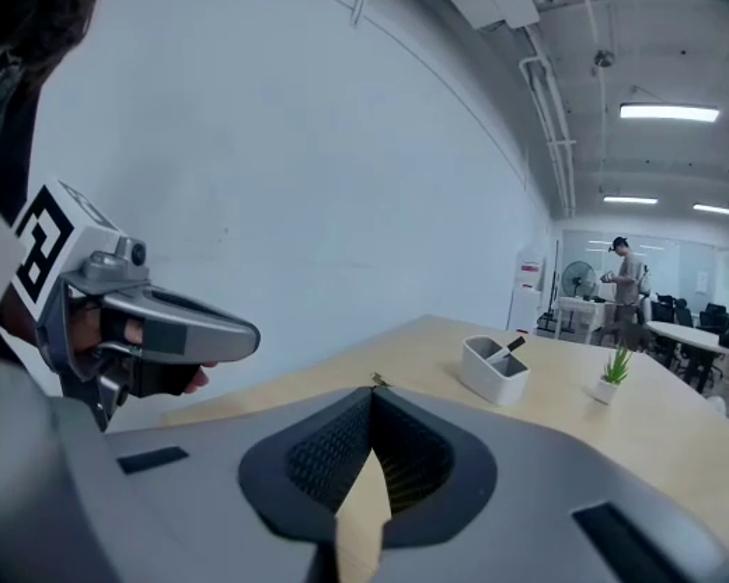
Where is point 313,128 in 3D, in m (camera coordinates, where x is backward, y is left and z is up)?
(-0.576, 0.172, 0.532)

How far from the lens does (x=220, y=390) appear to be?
0.535m

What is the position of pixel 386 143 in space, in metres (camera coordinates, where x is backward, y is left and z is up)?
(-0.761, -0.086, 0.613)

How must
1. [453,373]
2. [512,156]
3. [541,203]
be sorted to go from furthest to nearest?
1. [541,203]
2. [512,156]
3. [453,373]

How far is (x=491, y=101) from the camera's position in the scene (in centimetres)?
140.4

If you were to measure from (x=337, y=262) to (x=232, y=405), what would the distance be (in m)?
0.526

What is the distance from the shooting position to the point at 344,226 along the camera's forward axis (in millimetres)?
710

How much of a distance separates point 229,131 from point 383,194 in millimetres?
577

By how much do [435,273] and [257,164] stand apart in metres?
0.934

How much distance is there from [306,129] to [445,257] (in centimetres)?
91.6

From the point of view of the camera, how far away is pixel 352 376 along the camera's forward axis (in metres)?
0.428

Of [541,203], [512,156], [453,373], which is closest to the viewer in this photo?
[453,373]

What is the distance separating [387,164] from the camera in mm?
783

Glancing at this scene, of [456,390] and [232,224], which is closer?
[456,390]

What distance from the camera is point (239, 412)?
0.908ft

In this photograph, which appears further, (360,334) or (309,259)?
(360,334)

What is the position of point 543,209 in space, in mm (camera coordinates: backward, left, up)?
(-3122, -3419, 1550)

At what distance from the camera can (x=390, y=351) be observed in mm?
573

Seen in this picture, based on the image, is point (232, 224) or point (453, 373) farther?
point (232, 224)

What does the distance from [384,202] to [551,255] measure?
182.36 inches

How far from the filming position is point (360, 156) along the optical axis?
0.702 m

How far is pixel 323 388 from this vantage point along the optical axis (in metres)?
0.374

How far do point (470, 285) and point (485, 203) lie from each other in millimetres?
664
